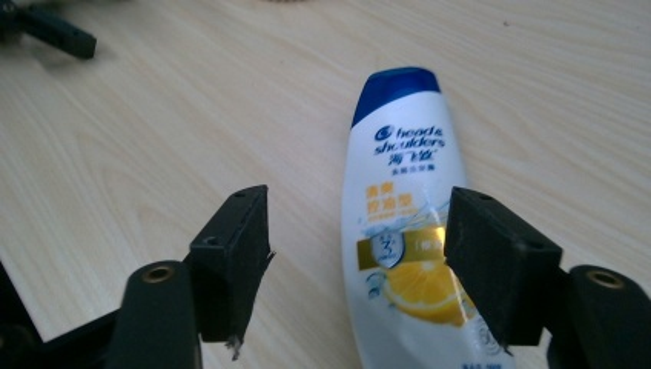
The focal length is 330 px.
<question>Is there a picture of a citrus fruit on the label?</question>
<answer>Yes, the label shows a cut yellow citrus fruit.</answer>
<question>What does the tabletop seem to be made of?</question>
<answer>It seems to be made of light wood or a wood-look laminate.</answer>
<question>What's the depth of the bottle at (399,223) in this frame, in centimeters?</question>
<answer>around 14.1 centimetres</answer>
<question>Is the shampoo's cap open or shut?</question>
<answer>The cap appears to be shut.</answer>
